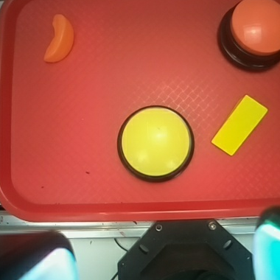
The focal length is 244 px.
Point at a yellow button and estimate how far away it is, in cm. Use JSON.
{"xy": [155, 142], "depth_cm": 27.6}
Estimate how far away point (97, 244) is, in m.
0.318
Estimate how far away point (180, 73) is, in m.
0.320
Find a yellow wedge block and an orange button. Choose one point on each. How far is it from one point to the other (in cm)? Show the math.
Yellow wedge block: at (240, 124), depth ≈ 30.9 cm
Orange button: at (261, 24), depth ≈ 28.1 cm
Offset across the image ≈ 11.8 cm
Depth offset = 30.9 - 28.1 = 2.8 cm
Distance = √(offset across the image² + depth offset²) = √(11.8² + 2.8²) = 12.1 cm
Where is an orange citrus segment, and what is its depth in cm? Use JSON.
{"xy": [59, 39], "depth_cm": 31.0}
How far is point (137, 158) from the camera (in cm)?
27.9
